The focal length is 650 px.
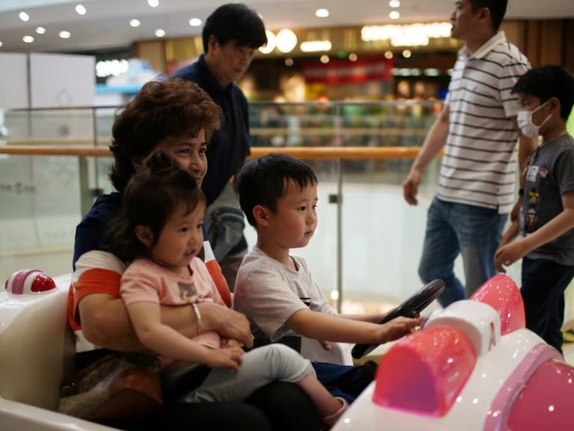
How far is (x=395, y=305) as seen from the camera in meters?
4.31

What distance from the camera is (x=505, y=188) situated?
2.47 metres

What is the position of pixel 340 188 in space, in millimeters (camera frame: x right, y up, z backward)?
(299, 150, -3606)

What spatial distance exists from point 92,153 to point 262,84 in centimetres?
1101

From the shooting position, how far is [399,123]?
23.5ft

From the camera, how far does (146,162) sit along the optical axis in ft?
4.33

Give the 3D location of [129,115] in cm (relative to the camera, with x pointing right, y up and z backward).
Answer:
(-34, 22, -142)

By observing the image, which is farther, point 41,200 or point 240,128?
point 41,200

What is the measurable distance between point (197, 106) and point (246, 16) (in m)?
0.94

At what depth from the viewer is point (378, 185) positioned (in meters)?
4.60

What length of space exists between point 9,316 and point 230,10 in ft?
4.34

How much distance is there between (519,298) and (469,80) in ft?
4.25

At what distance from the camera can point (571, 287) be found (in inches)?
159

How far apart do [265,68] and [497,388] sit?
13563 mm

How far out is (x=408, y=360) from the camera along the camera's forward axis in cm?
107

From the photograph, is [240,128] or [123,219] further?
[240,128]

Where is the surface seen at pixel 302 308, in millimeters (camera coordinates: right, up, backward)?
(33, -196, -1380)

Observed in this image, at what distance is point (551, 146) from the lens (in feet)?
7.26

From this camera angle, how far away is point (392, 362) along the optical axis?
3.56 ft

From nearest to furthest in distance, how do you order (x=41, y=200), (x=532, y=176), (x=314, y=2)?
(x=532, y=176)
(x=41, y=200)
(x=314, y=2)

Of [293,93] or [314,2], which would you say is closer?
[314,2]

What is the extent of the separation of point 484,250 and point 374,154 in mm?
1218

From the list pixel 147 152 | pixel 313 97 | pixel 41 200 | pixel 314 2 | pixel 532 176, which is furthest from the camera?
pixel 313 97
